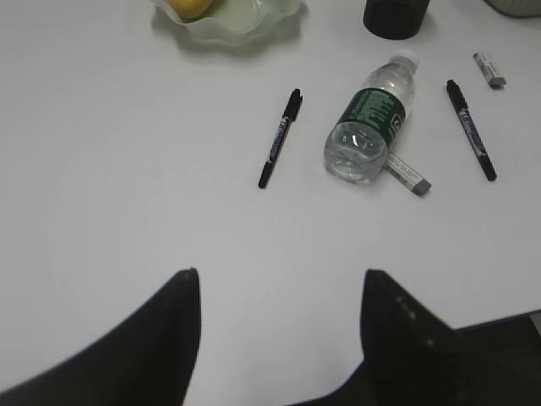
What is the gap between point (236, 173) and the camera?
426mm

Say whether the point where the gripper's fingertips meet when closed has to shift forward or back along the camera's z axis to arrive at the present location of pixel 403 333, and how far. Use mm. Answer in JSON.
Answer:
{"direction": "back", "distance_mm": 35}

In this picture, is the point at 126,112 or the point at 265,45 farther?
the point at 265,45

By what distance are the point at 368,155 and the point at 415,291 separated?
5.02 inches

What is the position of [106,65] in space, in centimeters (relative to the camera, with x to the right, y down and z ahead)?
(-20.2, -15.1, 51.4)

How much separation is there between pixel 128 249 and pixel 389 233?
0.786ft

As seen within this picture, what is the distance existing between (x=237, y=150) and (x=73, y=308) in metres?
0.212

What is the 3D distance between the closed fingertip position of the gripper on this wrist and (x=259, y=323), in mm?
235

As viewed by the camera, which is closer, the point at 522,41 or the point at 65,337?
the point at 65,337

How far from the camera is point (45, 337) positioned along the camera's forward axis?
332 millimetres

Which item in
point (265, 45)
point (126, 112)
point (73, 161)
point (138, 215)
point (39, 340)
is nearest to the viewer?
point (39, 340)

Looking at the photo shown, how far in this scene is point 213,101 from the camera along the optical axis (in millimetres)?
484

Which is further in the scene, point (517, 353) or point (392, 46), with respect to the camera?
point (392, 46)

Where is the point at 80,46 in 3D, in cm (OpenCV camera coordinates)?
(-24.1, -17.9, 53.3)

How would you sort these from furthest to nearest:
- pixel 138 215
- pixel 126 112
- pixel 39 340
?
pixel 126 112, pixel 138 215, pixel 39 340

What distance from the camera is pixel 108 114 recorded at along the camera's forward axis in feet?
1.536

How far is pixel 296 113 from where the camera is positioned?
470 millimetres

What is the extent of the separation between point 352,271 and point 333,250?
24mm

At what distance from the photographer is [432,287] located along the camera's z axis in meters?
0.362

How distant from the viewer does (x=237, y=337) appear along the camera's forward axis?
13.19 inches

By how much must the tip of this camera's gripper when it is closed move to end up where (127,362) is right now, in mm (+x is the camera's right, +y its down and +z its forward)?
(-27, -1, -47)

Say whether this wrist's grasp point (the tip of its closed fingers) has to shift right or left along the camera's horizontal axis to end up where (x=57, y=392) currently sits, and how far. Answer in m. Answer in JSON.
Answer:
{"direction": "left", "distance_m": 0.035}

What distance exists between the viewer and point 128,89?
49.2cm

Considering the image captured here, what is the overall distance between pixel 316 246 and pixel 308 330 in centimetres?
7.6

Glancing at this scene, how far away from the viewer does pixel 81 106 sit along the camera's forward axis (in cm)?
47.4

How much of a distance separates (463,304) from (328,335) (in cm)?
11.9

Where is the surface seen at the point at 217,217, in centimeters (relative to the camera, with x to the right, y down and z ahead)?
(-5.1, 2.8, 39.6)
